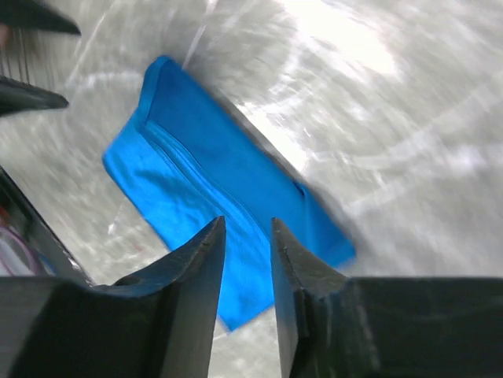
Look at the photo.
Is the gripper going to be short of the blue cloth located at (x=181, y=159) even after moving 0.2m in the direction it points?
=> No
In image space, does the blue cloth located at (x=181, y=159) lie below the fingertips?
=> No.
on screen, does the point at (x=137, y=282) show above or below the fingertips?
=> In the photo, the point at (x=137, y=282) is below the fingertips.
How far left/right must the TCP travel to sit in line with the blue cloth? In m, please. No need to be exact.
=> Measured left/right from the fingertips, the blue cloth sits 0.07m to the left.
